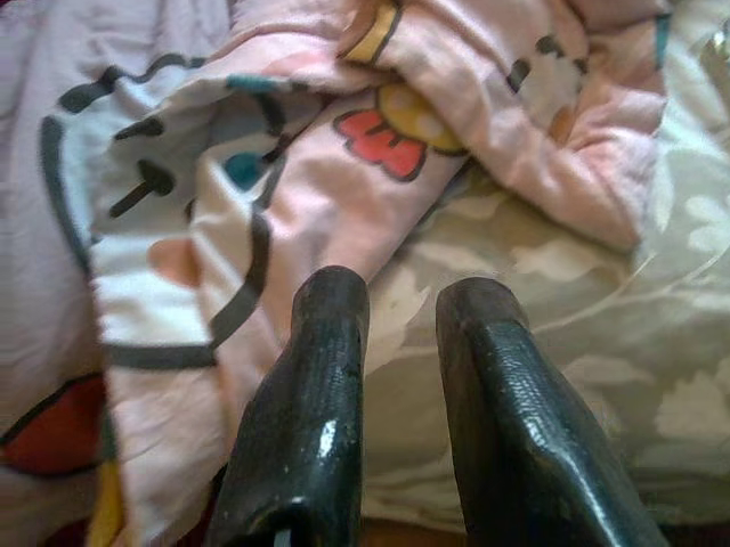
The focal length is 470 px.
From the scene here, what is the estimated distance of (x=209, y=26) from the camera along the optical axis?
297 mm

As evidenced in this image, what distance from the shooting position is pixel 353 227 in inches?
8.73

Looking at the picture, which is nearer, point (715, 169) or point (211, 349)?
point (211, 349)

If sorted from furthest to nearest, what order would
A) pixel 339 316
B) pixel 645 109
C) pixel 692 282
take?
pixel 645 109 → pixel 692 282 → pixel 339 316

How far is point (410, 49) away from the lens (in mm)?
228

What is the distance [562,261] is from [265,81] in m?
0.173

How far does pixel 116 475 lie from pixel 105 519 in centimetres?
1.8

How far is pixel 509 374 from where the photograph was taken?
6.3 cm

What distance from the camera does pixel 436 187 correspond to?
0.788 ft

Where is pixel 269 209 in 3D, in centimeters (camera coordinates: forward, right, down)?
(21.3, -4.4, -3.1)

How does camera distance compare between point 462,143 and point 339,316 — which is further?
point 462,143

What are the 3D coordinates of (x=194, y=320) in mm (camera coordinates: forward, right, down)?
(192, -71, 19)

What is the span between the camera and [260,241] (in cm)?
20.5

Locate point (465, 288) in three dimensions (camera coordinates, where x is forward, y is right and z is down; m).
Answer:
(0.094, 0.021, 0.003)

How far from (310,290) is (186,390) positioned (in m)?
0.113

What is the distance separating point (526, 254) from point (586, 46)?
131 millimetres

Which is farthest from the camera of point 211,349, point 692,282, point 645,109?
point 645,109

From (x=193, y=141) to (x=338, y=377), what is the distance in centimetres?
19.4

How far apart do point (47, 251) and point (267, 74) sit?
13.1 cm

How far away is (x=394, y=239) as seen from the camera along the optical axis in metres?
0.231

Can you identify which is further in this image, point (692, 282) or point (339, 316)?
point (692, 282)

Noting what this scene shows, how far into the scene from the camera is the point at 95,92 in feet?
0.793

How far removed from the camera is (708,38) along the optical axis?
0.293 meters
